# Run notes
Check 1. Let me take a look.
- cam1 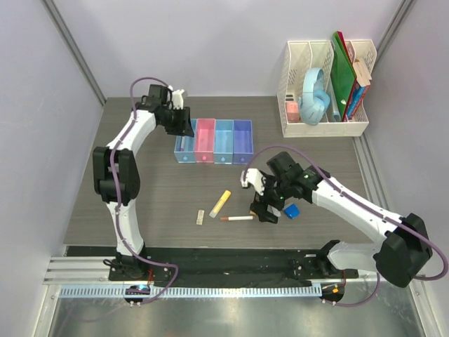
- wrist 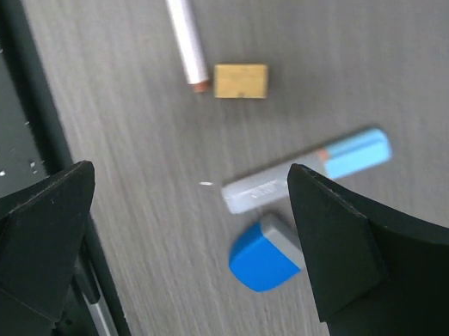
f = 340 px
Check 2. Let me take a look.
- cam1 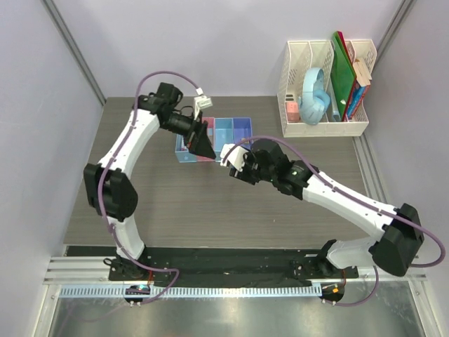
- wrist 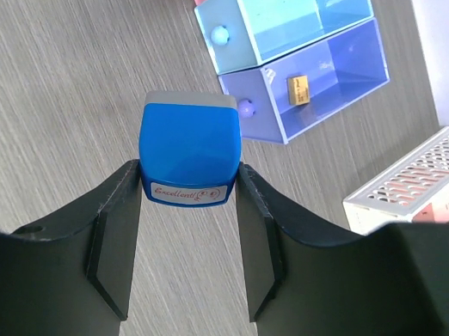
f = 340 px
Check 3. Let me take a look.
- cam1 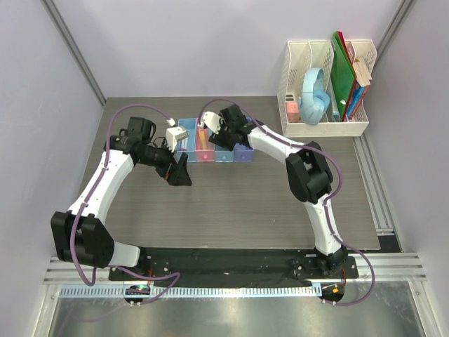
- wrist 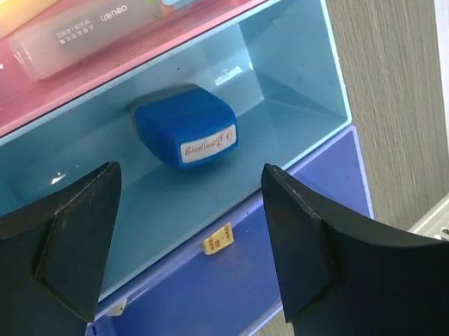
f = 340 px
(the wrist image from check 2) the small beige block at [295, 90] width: 2.6 centimetres.
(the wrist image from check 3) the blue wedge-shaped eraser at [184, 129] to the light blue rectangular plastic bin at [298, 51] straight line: 7.2 centimetres.
